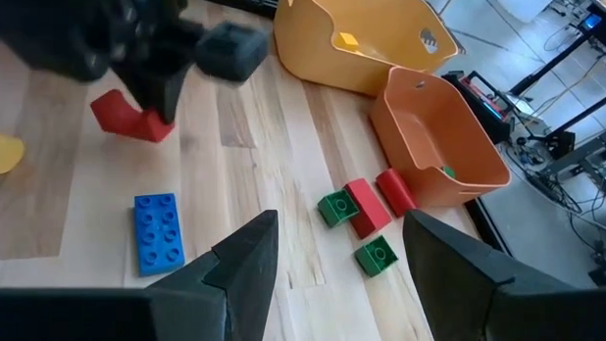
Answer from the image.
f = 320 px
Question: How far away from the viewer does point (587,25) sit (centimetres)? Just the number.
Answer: 255

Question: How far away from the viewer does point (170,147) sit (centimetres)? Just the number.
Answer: 33

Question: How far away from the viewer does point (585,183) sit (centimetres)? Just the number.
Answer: 268

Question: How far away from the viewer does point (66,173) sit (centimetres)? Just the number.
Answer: 27

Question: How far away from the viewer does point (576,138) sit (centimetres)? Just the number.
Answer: 286

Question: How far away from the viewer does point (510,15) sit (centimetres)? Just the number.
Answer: 455

